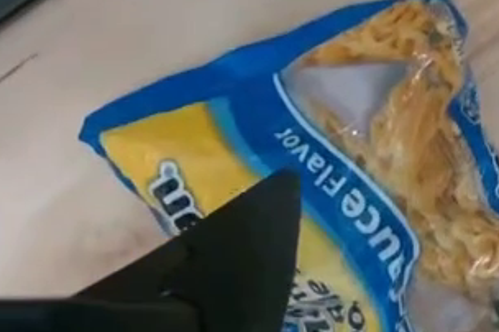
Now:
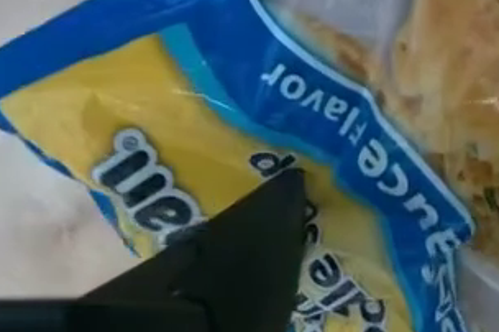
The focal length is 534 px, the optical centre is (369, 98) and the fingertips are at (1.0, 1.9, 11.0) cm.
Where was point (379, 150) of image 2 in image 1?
[359, 196]
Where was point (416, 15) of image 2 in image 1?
[389, 106]
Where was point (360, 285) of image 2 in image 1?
[345, 300]
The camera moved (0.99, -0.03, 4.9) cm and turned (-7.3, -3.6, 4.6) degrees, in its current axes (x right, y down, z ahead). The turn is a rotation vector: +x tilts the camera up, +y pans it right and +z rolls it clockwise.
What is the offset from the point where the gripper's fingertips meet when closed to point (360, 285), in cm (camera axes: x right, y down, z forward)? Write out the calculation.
Same point in image 1: (345, 300)
Lens distortion: small
Corrected for the turn = (345, 300) rotated by (7.3, 3.6, -4.6) degrees = (392, 225)
Disparity in y = 225 - 285 = -60 px
Pixels from centre = 225 - 98 = 127 px
Depth = (focal length * move down - pixels from centre * move ahead) / disparity = (534 * (-0.03) - 127 * 4.9) / (-60) = (-16.02 - 622.3) / (-60) = -638.32 / (-60) = 10.6 cm
Right of the camera = (x - centre x) * depth / focal length = (360 - 369) * 10.6 / 534 = -0.2 cm
Down from the camera = (y - centre y) * depth / focal length = (285 - 98) * 10.6 / 534 = 3.7 cm
From the fingertips = (right, down, depth) - fingertips = (-0.2, 3.7, 10.6) - (1.0, 1.9, 11.0) = (-1.2, 1.8, -0.4) cm
Between the fingers? maybe
